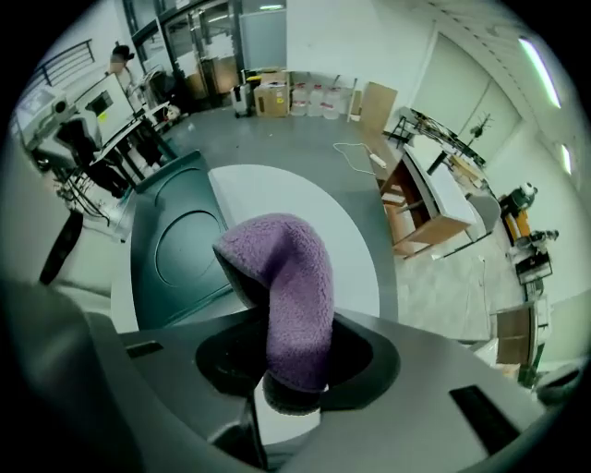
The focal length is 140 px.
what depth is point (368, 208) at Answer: 1.07 m
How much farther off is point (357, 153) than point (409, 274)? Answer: 0.42 m
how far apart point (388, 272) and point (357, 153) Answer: 1.44 m
